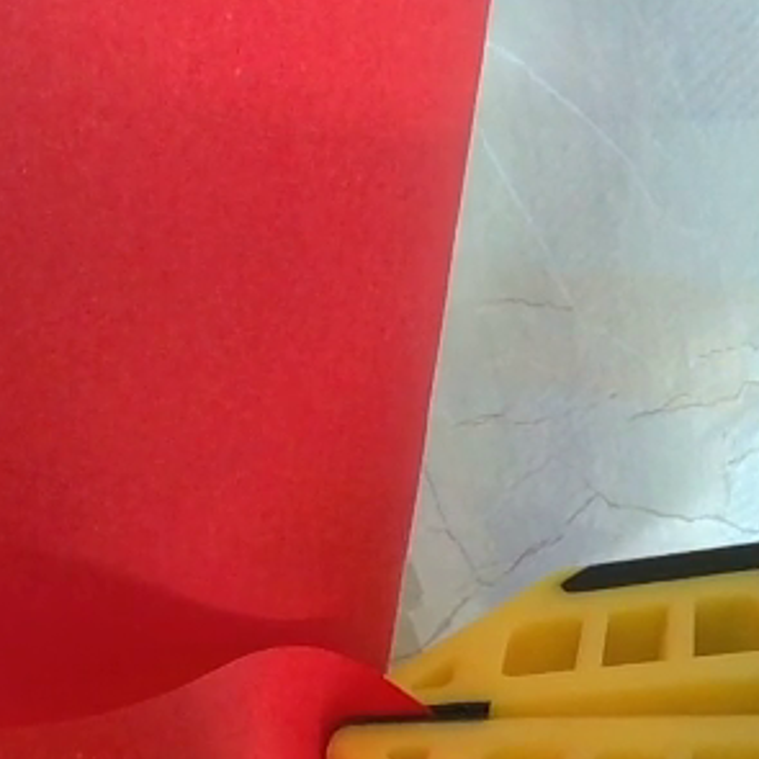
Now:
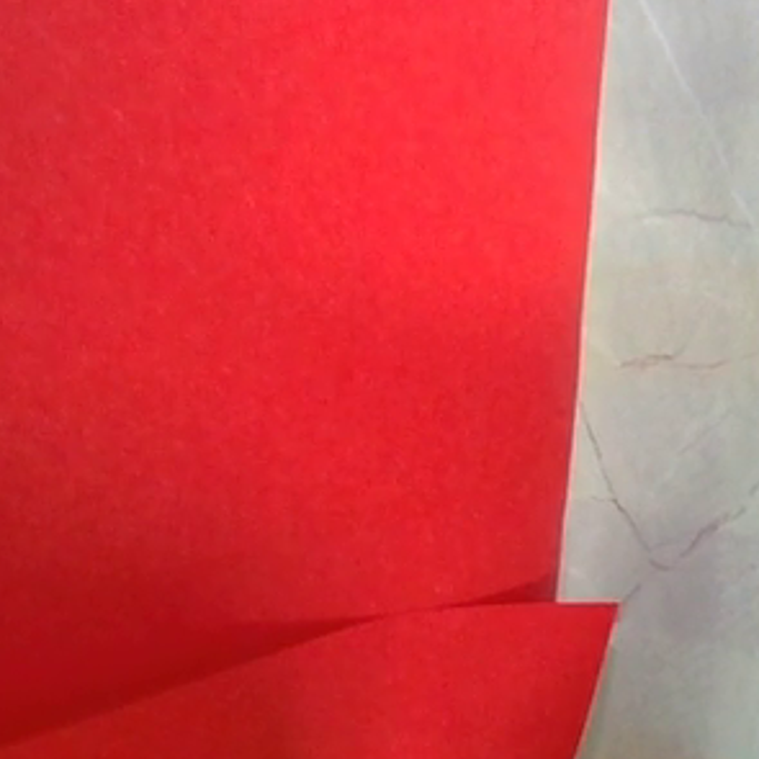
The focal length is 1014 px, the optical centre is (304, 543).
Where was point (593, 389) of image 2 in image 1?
[430, 443]
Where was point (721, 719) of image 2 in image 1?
hidden
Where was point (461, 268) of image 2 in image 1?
[323, 353]
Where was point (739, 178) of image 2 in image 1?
[563, 271]
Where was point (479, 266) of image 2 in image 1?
[338, 350]
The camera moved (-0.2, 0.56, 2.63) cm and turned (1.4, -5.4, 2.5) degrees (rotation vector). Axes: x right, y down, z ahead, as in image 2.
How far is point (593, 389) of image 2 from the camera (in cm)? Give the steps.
Match in image 1: (430, 443)
Lens distortion: small
With the camera's turn undone = (430, 443) rotated by (-1.4, 5.4, -2.5) degrees = (524, 459)
Disparity in y = 459 - 389 = 70 px
Pixels from centre = 459 - 543 = -84 px
Depth = (focal length × move down - pixels from centre × move ahead) / disparity = (1014 × 0.56 - (-84) × 2.63) / 70 = (567.84 - (-220.92)) / 70 = 788.76 / 70 = 11.3 cm
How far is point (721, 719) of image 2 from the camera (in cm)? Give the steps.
Match in image 1: hidden, so can't triangulate
Depth by eye ≈ 15.0 cm
